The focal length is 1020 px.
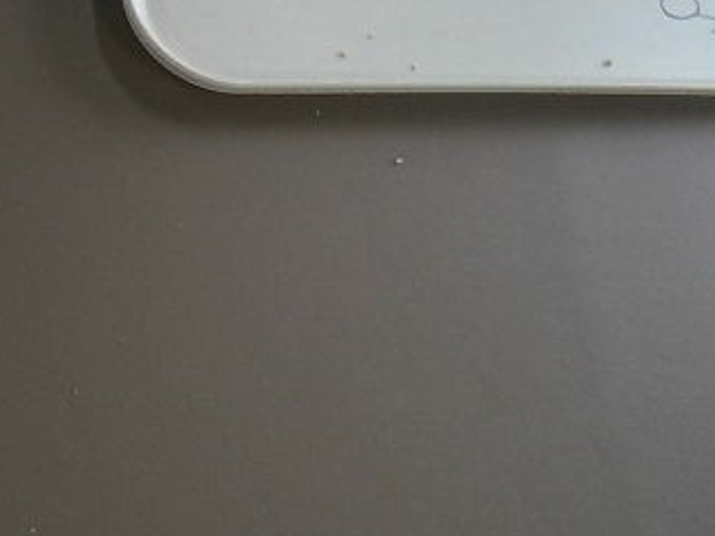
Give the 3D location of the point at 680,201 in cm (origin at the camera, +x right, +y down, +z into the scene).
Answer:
(12.3, -2.6, 39.6)

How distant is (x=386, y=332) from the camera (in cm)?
33.4

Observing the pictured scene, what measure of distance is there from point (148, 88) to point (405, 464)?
14.5cm

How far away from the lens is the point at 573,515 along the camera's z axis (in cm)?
34.6

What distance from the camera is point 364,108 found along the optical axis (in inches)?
13.82

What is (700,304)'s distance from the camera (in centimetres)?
38.8

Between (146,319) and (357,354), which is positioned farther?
(357,354)

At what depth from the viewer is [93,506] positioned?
286mm

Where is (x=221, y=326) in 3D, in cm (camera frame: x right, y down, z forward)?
(-4.2, 1.8, 31.3)

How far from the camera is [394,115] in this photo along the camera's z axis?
355 millimetres

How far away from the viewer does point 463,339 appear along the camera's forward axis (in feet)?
1.132

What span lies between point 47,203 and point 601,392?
7.79 inches

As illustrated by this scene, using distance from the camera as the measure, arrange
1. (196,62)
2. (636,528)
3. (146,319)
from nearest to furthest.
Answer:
(146,319)
(196,62)
(636,528)

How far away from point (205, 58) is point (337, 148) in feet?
0.173

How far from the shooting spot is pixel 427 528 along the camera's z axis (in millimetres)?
324

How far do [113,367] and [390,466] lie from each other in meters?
0.093

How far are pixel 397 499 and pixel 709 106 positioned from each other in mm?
208

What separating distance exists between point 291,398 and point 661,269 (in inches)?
6.09

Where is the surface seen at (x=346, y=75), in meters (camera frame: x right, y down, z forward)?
(-0.004, -0.065, 0.346)

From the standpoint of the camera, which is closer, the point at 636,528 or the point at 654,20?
the point at 636,528

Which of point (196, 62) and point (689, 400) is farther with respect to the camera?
point (689, 400)

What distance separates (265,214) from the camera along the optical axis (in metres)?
0.327

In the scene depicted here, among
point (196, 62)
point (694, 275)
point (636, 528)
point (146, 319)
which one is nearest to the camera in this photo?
point (146, 319)
